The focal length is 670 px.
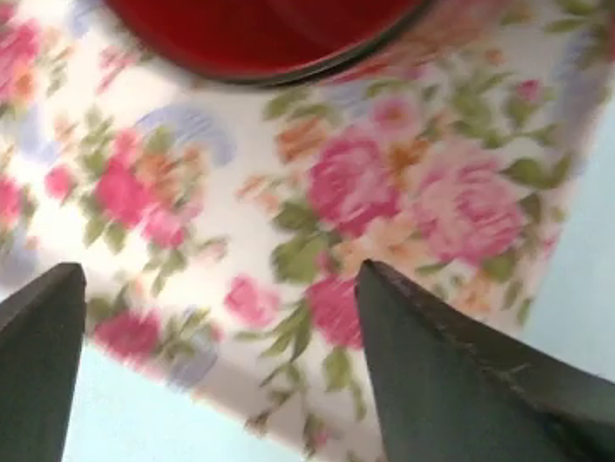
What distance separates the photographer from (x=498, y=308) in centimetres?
19.2

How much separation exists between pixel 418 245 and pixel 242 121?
6.8 centimetres

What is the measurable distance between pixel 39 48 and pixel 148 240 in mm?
86

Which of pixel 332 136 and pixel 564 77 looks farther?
pixel 332 136

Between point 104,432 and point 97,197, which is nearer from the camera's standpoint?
point 97,197

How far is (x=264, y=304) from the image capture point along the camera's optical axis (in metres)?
0.225

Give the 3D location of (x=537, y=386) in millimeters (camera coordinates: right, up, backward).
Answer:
(27, -18, -83)

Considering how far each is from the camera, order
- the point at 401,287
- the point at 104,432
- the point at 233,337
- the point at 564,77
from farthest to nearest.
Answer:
1. the point at 104,432
2. the point at 233,337
3. the point at 564,77
4. the point at 401,287

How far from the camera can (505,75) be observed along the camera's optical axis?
0.183 meters

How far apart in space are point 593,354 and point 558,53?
81mm

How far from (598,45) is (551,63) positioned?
1.2cm

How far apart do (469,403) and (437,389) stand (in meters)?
0.012

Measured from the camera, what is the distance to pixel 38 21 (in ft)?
0.782

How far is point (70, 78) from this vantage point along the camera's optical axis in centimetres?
23.8

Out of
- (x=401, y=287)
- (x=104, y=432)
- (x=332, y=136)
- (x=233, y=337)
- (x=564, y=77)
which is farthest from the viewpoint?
(x=104, y=432)

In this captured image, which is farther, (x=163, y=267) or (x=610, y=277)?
(x=163, y=267)

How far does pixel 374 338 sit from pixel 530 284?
60mm

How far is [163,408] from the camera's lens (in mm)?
253

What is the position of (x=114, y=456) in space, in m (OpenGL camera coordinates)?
(-0.079, -0.092, -0.268)

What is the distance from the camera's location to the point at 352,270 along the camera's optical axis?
211 millimetres

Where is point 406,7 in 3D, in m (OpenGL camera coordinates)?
(0.016, 0.036, -0.108)

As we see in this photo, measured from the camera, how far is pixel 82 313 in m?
0.142

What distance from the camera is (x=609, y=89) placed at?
166 mm
